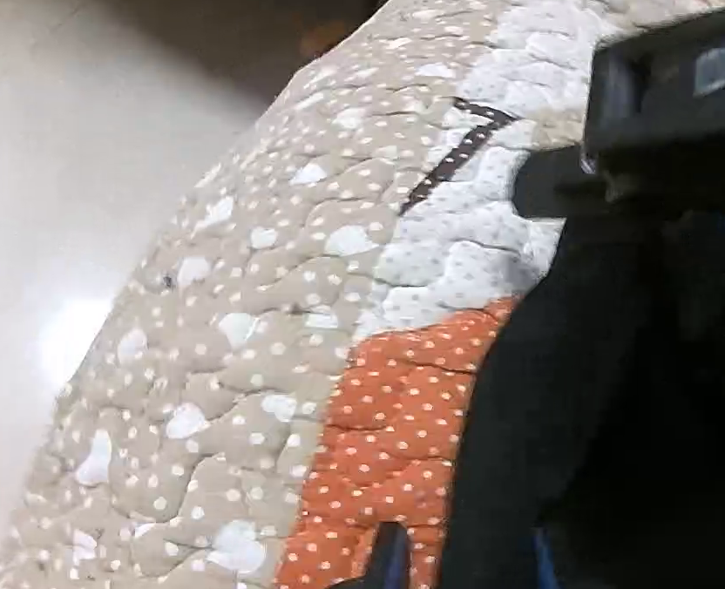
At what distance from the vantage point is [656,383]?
13.6 cm

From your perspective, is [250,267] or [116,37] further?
[116,37]

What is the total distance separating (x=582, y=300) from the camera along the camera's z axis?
0.15 metres

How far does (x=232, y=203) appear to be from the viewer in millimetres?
192

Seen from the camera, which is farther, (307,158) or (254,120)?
(254,120)

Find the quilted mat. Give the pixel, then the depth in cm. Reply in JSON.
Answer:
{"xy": [209, 439], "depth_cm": 13.5}

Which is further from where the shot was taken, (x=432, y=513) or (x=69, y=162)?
(x=69, y=162)

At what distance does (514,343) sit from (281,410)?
0.216 feet

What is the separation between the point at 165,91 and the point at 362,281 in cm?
57.6

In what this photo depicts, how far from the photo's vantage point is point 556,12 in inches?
9.38

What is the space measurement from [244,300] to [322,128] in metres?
0.08

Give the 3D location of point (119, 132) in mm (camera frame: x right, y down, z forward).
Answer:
(-290, -199, 569)

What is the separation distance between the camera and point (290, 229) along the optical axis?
0.17m

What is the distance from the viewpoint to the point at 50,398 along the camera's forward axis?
17.11 inches

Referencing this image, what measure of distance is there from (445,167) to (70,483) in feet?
0.52

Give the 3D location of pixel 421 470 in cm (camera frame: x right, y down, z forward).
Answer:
(1.4, 4.4, 12.9)

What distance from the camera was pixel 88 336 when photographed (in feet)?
1.53

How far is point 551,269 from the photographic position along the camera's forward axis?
158mm
